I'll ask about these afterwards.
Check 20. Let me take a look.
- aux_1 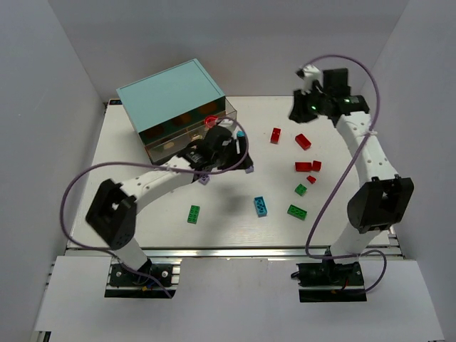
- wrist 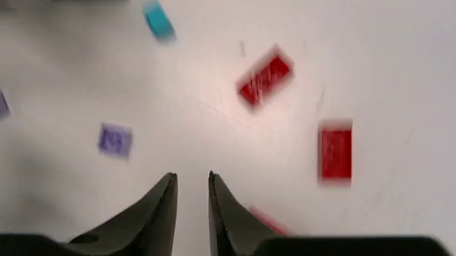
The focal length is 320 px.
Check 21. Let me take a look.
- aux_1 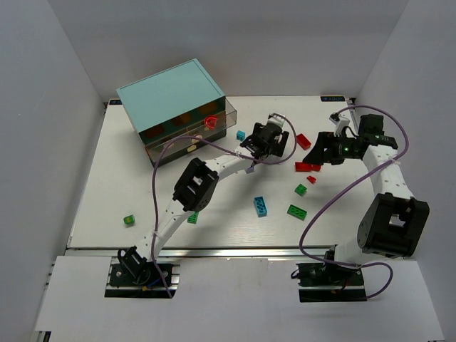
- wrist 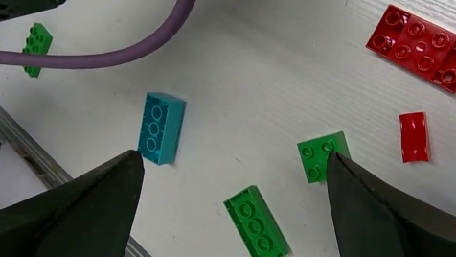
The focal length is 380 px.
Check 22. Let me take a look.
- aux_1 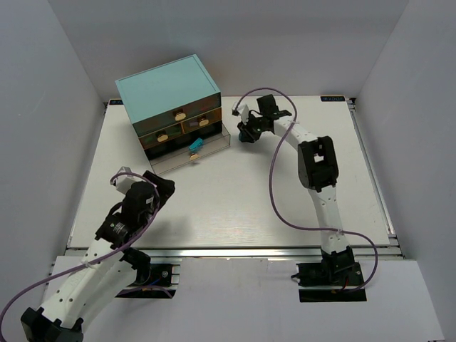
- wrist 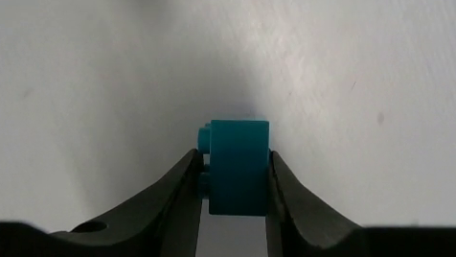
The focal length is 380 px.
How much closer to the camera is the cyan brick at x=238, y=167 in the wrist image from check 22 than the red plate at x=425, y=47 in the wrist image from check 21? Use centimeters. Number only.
11.2
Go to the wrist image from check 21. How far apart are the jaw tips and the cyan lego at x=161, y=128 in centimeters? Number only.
22.2
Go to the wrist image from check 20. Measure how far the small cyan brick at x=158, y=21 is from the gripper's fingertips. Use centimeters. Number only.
28.3
